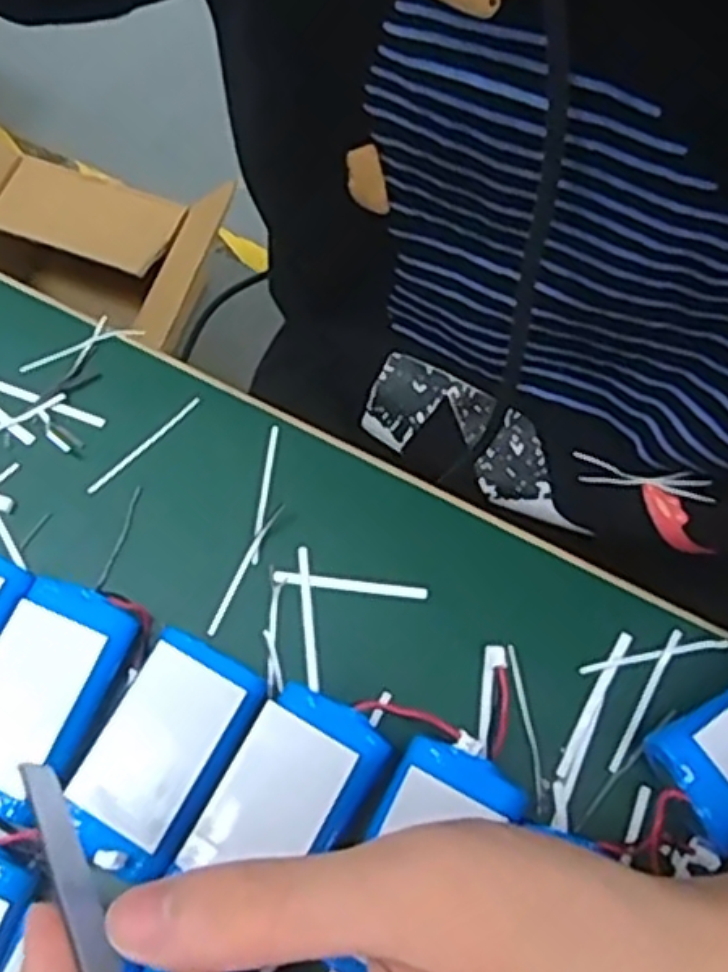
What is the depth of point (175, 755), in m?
0.27
